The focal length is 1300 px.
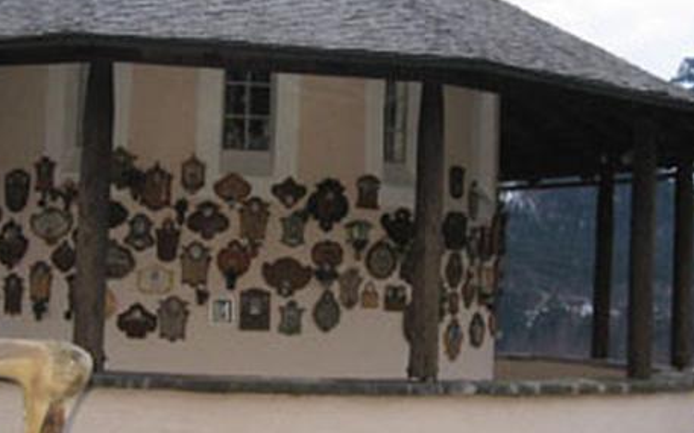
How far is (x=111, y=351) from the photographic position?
1105 cm

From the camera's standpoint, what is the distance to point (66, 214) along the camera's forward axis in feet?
36.8

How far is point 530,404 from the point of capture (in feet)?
32.3

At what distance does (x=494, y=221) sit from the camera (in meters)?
12.8

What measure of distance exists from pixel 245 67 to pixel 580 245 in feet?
179

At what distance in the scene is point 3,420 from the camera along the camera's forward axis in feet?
30.0

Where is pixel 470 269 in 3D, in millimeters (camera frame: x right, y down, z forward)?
(1143, 498, 12246)

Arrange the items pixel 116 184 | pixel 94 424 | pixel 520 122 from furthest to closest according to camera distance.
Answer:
pixel 520 122 > pixel 116 184 > pixel 94 424

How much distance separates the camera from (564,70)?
992cm

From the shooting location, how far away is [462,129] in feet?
40.1

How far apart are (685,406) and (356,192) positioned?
3767mm

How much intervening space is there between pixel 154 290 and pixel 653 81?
4638 millimetres

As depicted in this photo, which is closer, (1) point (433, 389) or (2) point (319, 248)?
(1) point (433, 389)

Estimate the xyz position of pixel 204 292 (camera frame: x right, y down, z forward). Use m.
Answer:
(-1.23, 0.65, 11.14)

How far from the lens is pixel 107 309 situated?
1094cm

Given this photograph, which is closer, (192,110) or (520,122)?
(192,110)

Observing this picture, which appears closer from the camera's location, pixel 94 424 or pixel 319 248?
pixel 94 424

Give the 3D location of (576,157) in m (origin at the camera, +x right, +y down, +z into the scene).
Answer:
(2.67, -0.69, 15.46)

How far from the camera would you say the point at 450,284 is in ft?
39.2

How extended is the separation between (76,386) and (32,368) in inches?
5.0

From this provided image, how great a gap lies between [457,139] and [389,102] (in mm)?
805

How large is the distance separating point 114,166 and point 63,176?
530 mm

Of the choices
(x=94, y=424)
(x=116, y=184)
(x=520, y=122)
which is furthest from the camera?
(x=520, y=122)
